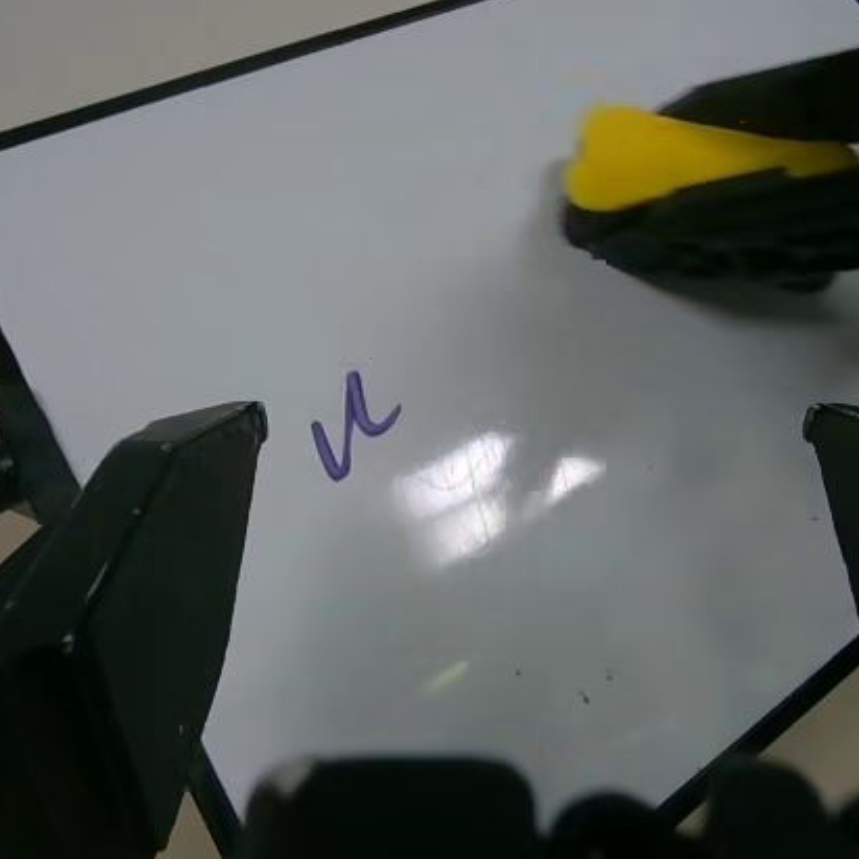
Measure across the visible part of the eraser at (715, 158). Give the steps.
Real span ≈ 6.4 cm
Opposite edges: (571, 158), (857, 158)
Apparent span = 857 - 571 = 286 px
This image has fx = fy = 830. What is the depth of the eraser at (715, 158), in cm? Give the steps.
Depth = focal length · real span / apparent span = 830 · 6.4 / 286 = 18.6 cm
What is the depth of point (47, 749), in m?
0.061
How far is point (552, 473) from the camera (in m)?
0.169
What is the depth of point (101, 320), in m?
0.162
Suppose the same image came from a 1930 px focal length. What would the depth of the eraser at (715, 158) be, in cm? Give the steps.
Depth = focal length · real span / apparent span = 1930 · 6.4 / 286 = 43.2 cm
